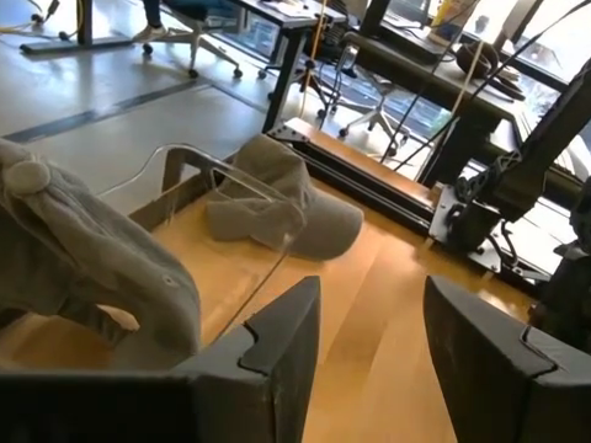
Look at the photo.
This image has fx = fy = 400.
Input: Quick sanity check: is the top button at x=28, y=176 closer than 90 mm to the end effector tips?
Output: No
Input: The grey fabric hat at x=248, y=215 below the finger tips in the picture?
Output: No
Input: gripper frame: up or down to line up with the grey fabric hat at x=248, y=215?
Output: Down
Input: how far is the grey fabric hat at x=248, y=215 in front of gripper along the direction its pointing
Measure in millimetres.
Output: 339 mm
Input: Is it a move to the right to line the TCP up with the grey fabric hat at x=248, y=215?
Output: No
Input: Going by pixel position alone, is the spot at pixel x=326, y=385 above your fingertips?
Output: No
